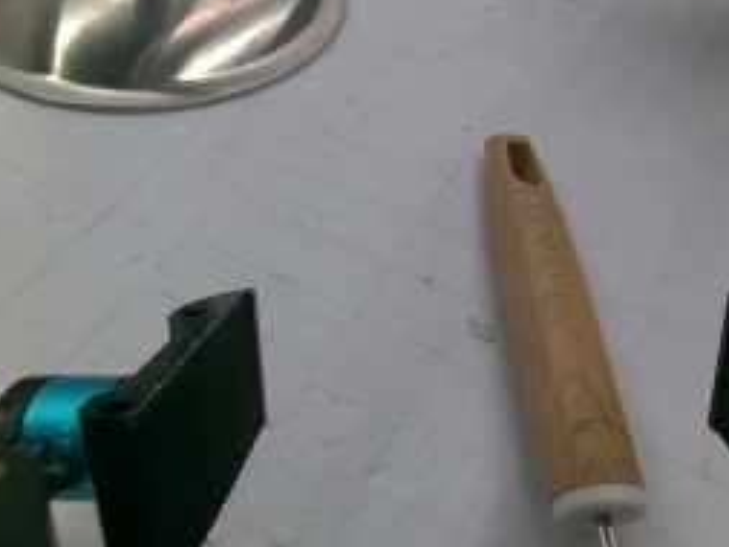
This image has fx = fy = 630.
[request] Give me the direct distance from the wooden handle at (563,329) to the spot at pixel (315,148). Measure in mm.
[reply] 105
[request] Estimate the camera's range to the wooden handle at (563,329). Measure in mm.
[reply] 146
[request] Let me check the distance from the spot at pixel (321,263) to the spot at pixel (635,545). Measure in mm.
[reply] 107
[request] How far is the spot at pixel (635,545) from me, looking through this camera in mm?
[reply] 132
